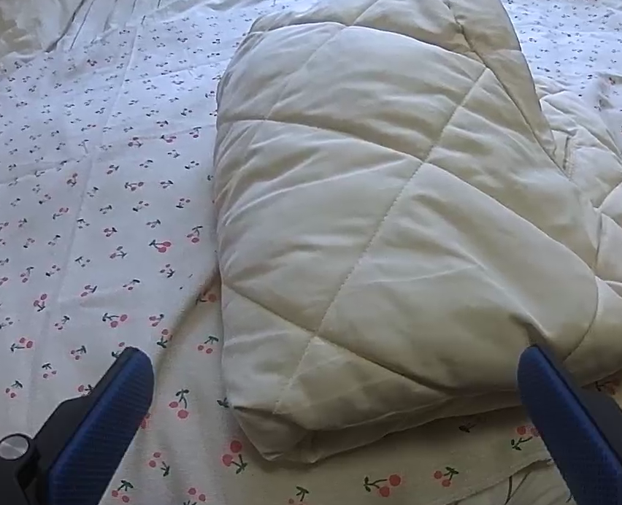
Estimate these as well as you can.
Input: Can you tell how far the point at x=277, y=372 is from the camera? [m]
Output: It's 0.169 metres away.
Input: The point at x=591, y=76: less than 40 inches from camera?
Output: yes
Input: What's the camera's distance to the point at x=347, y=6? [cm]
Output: Its depth is about 28.0 centimetres.
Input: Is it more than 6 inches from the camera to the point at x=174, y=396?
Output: yes
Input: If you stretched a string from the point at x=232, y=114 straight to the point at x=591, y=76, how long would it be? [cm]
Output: Estimated: 46.2 centimetres.
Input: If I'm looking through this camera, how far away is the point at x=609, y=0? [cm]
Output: 65.8 centimetres.
